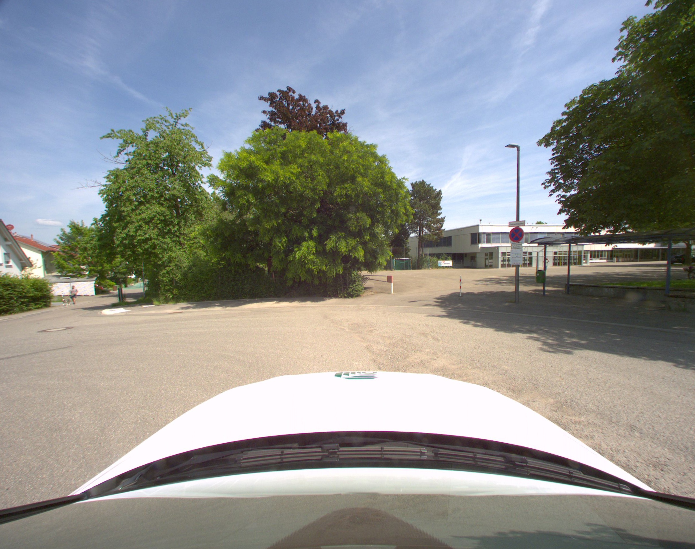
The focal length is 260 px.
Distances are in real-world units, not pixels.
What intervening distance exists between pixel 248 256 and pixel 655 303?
17.1 m

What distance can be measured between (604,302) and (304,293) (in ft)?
43.4

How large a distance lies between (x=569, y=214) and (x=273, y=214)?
41.7ft

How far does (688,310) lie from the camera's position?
23.6 ft

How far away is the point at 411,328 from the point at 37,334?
11.3 meters

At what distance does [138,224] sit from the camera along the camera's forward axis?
46.8ft

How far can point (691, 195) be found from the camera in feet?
20.1

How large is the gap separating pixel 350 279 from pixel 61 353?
1075cm

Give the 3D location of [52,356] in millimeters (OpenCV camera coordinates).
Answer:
(-6431, 1767, 5581)

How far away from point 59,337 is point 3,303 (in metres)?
14.2

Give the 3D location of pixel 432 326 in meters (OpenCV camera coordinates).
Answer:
(2.22, 1.45, 7.17)

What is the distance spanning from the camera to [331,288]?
1472 cm

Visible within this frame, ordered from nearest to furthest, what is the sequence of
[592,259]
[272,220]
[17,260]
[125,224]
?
[272,220]
[125,224]
[17,260]
[592,259]

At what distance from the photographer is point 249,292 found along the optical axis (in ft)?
49.6

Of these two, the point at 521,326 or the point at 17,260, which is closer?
the point at 521,326

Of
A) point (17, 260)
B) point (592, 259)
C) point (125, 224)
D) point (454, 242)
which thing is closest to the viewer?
point (125, 224)

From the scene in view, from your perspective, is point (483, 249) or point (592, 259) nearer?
point (483, 249)

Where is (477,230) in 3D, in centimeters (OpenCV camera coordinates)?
(2330, -787, 4844)

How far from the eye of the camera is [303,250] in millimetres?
13063

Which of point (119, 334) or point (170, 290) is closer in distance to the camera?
point (119, 334)

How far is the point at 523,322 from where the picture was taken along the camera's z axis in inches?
286

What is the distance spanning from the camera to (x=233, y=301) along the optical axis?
14679 mm

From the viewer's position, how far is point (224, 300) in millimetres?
14743
